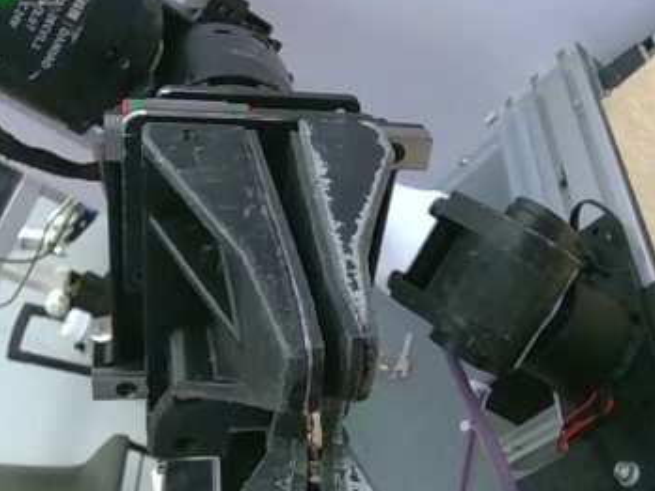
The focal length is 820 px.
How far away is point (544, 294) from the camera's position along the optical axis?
0.41m

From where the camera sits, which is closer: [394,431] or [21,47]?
[21,47]

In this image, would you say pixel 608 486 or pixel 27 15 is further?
pixel 608 486

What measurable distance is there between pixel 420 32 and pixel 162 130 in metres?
0.54

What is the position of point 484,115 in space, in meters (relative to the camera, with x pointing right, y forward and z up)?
(0.139, 0.736, 0.113)

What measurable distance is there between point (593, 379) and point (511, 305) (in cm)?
9.6

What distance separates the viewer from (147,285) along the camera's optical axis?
20.2cm

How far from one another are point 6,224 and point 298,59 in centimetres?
55.3

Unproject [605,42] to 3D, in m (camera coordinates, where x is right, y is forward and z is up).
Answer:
(0.225, 0.677, 0.163)

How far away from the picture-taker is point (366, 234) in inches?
5.73

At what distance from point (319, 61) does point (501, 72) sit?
0.504ft

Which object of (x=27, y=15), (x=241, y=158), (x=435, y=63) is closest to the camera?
(x=241, y=158)

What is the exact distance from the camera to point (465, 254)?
0.41 m

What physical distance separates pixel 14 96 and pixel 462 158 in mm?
543

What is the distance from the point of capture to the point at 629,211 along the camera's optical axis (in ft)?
1.77

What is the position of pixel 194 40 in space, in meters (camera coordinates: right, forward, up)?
(-0.044, 0.279, 0.068)

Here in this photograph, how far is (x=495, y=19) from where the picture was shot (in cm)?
66.7

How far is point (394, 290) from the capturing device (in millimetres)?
438

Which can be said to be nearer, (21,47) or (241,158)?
(241,158)

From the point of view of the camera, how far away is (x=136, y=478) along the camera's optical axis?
8.214 ft

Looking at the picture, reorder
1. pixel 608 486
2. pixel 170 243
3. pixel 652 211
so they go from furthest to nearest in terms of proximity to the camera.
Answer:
pixel 652 211 → pixel 608 486 → pixel 170 243

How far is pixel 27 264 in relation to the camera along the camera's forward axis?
107.2 cm

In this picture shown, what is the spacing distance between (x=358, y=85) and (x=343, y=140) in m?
0.56
